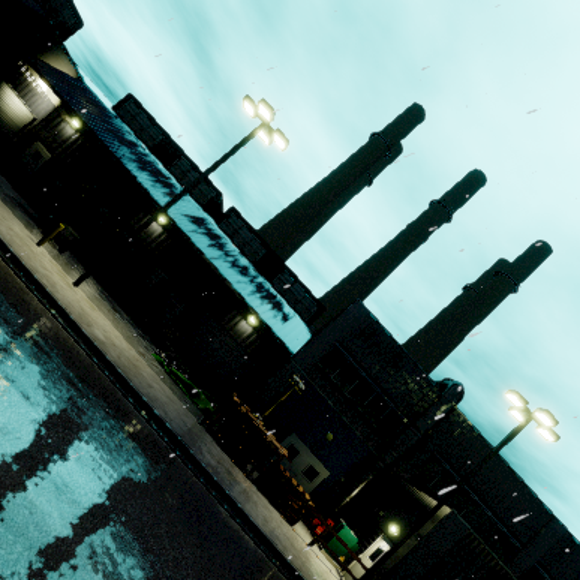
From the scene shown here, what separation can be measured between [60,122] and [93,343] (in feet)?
91.4

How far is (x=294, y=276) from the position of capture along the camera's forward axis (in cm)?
3751

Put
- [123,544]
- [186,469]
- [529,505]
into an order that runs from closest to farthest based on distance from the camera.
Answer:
1. [123,544]
2. [186,469]
3. [529,505]

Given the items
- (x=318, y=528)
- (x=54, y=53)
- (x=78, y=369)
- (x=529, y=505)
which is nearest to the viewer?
(x=78, y=369)

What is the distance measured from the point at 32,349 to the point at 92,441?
2.49m

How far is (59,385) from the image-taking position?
9027mm

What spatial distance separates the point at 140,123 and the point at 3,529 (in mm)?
38799

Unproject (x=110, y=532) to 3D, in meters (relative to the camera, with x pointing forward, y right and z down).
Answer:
(6.16, -2.49, 3.36)

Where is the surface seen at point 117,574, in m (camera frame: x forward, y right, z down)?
(5.49, -2.15, 3.55)

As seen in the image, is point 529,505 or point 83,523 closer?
point 83,523

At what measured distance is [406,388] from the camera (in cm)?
2623

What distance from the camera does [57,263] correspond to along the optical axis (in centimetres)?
2012

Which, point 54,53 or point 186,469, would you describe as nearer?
point 186,469

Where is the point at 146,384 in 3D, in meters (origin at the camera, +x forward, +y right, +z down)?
(15.02, -4.66, 3.10)

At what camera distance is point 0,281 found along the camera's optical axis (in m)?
11.3

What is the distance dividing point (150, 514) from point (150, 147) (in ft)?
116

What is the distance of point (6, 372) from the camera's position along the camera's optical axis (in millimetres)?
7482

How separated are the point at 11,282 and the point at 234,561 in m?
8.72

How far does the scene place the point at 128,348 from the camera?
17.5m

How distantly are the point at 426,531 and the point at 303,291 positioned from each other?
887 inches

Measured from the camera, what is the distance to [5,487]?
5.01 m

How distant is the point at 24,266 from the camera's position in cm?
1344

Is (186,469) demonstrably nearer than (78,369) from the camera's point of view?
No
